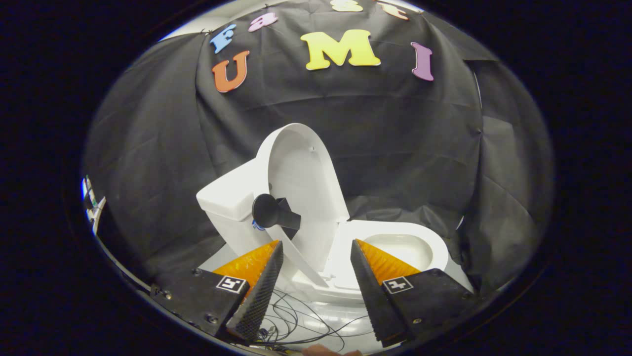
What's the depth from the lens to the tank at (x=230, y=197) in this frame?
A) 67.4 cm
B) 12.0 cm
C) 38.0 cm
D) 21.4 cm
D) 21.4 cm
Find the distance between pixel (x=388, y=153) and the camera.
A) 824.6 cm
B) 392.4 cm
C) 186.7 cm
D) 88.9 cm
D) 88.9 cm
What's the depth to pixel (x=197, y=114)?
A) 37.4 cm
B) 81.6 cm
B) 81.6 cm
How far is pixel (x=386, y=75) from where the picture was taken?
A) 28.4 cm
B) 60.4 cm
B) 60.4 cm
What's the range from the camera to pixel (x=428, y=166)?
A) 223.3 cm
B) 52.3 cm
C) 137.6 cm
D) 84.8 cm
D) 84.8 cm
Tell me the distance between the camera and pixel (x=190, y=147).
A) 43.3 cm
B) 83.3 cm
B) 83.3 cm
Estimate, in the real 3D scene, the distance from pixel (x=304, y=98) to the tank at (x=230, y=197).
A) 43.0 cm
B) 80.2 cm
B) 80.2 cm
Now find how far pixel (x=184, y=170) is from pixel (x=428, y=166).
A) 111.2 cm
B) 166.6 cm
B) 166.6 cm
